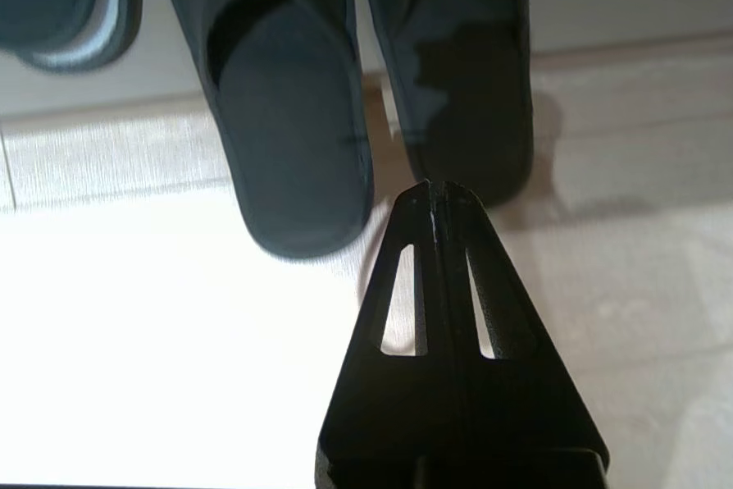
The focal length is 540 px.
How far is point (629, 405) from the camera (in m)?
0.462
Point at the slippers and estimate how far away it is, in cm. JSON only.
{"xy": [289, 125], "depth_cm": 32.6}
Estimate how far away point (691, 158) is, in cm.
45.2
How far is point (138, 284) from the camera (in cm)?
42.3
